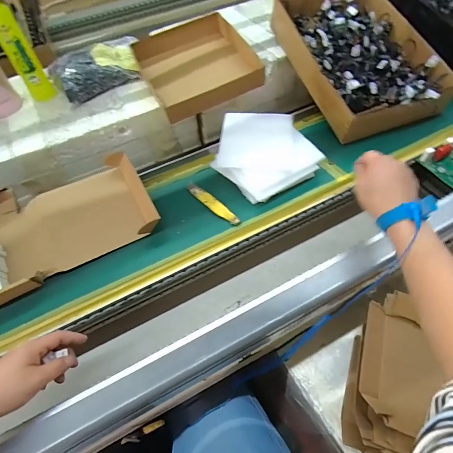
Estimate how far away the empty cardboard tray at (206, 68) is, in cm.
67.1
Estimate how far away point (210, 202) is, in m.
0.540
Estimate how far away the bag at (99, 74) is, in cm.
68.5
